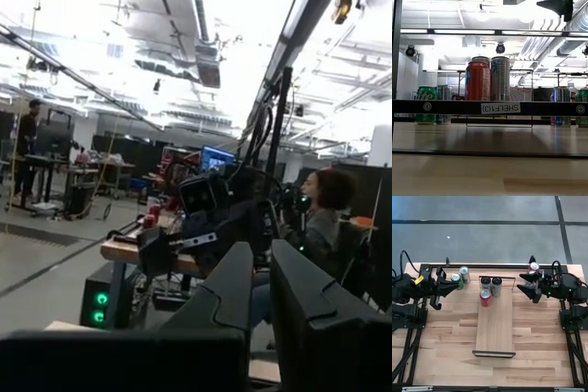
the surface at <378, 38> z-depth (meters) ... 3.66
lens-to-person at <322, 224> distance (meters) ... 1.89
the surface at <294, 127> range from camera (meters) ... 5.11
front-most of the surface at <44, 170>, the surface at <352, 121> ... surface at <352, 121>
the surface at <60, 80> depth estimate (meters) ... 5.59
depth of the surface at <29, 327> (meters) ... 2.61
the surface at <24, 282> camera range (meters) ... 3.33
